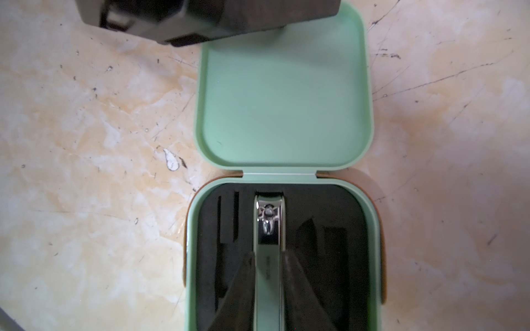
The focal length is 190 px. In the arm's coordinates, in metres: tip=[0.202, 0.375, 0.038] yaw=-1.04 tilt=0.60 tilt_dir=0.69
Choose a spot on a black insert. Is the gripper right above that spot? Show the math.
Black insert: pixel (315, 206)
Spot straight below the gripper: (269, 258)
Error right in the picture ≈ 0.028 m
Error up in the picture ≈ 0.029 m
Picture right, in the arm's axes = (cos(yaw), sin(yaw)) = (cos(-1.04), sin(-1.04)) = (0.506, -0.862)
Picture up, in the arm's axes = (-sin(yaw), cos(yaw)) = (0.862, 0.506)
Move = error right × picture right + error up × picture up = 0.028 × (0.506, -0.862) + 0.029 × (0.862, 0.506) = (0.039, -0.009) m
Target = tip + move = (0.202, 0.375) + (0.039, -0.009) = (0.241, 0.366) m
Distance to move = √(0.039² + (-0.009)²) = 0.040 m
Lined up (within 0.02 m)? 0.040 ≥ 0.02, so no
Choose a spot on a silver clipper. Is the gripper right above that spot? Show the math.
Silver clipper: pixel (269, 229)
Spot straight below the gripper: (269, 258)
Error right in the picture ≈ 0.001 m
Error up in the picture ≈ 0.016 m
Picture right, in the arm's axes = (cos(yaw), sin(yaw)) = (cos(-1.04), sin(-1.04)) = (0.506, -0.862)
Picture up, in the arm's axes = (-sin(yaw), cos(yaw)) = (0.862, 0.506)
Move = error right × picture right + error up × picture up = 0.001 × (0.506, -0.862) + 0.016 × (0.862, 0.506) = (0.014, 0.007) m
Target = tip + move = (0.202, 0.375) + (0.014, 0.007) = (0.216, 0.382) m
Distance to move = √(0.014² + 0.007²) = 0.016 m
Lined up (within 0.02 m)? 0.016 < 0.02, so yes
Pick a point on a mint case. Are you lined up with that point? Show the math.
Mint case: pixel (373, 243)
Spot straight below the gripper: (269, 258)
Error right in the picture ≈ 0.061 m
Error up in the picture ≈ 0.008 m
Picture right, in the arm's axes = (cos(yaw), sin(yaw)) = (cos(-1.04), sin(-1.04)) = (0.506, -0.862)
Picture up, in the arm's axes = (-sin(yaw), cos(yaw)) = (0.862, 0.506)
Move = error right × picture right + error up × picture up = 0.061 × (0.506, -0.862) + 0.008 × (0.862, 0.506) = (0.038, -0.049) m
Target = tip + move = (0.202, 0.375) + (0.038, -0.049) = (0.240, 0.326) m
Distance to move = √(0.038² + (-0.049)²) = 0.062 m
Lined up (within 0.02 m)? 0.062 ≥ 0.02, so no
